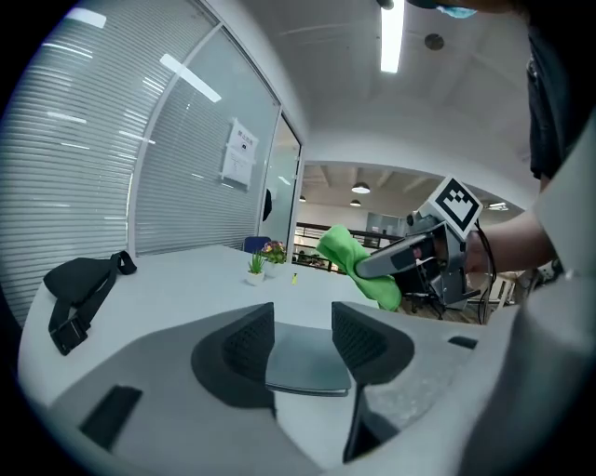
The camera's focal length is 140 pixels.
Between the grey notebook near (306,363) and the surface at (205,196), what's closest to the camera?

When the grey notebook near (306,363) and the surface at (205,196) are compared by distance to the camera, the closer is the grey notebook near (306,363).

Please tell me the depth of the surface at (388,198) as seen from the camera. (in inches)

The z-distance from the camera to the surface at (388,198) is 142.5 in.

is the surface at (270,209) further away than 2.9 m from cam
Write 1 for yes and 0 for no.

0

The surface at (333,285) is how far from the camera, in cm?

The depth of the surface at (333,285) is 55.1 cm.

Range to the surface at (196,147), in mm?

The surface at (196,147) has a depth from the camera of 642 mm.

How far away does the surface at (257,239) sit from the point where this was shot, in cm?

The camera sees the surface at (257,239) at a depth of 116.8 cm.

